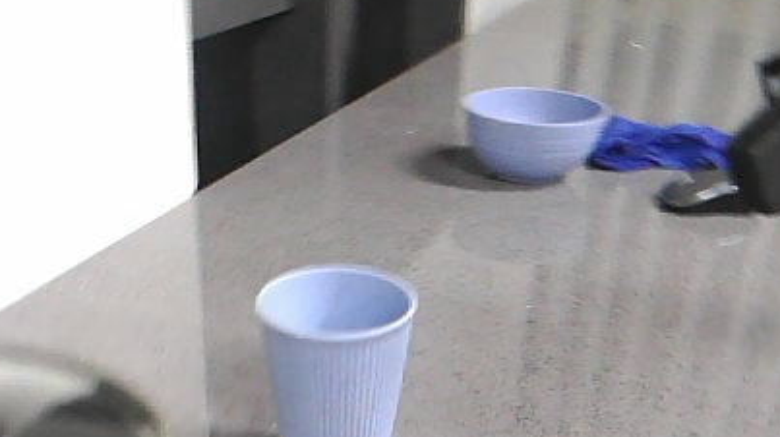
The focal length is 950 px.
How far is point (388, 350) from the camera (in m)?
0.477
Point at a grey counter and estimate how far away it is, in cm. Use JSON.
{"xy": [624, 370], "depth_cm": 65.5}
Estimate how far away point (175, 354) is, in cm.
63.4
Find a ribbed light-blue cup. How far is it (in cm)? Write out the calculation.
Pixel: (331, 378)
Opposite edges: (271, 381), (403, 381)
Size in pixels = 403 - 271 = 132 px
Real size ≈ 6.9 cm
Depth = focal length * real size / size in pixels = 950 * 6.9 / 132 = 49.7 cm
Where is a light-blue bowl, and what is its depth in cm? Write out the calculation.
Pixel: (533, 130)
Opposite edges: (467, 136), (600, 136)
Size in pixels = 600 - 467 = 133 px
Real size ≈ 13.5 cm
Depth = focal length * real size / size in pixels = 950 * 13.5 / 133 = 96.4 cm
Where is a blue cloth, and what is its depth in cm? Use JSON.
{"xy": [662, 142], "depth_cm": 107.6}
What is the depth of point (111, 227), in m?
0.829
